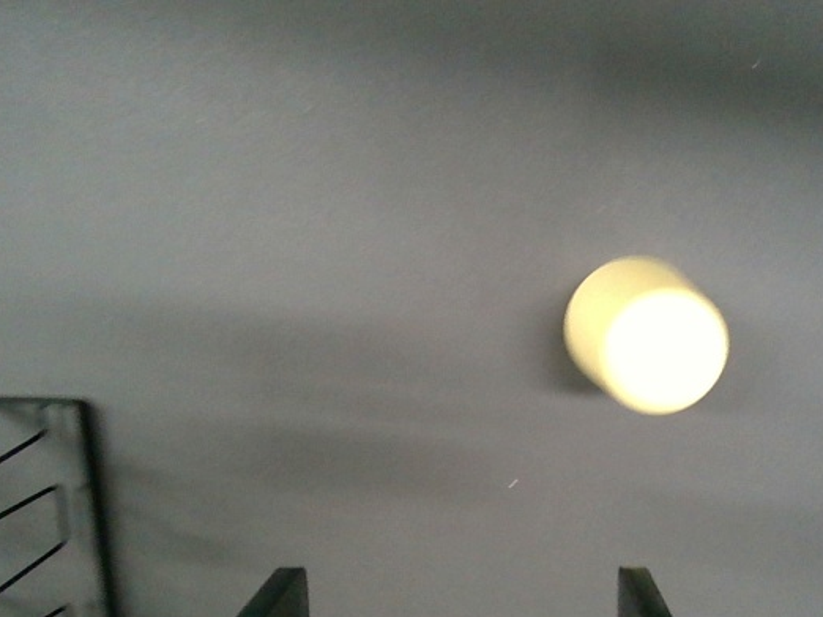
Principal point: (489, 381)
<question>Using the camera axes x right, y down, z forward, what are the x, y, z coordinates of the yellow cup in centimetres?</question>
<answer>[7.1, -2.0, 27.6]</answer>
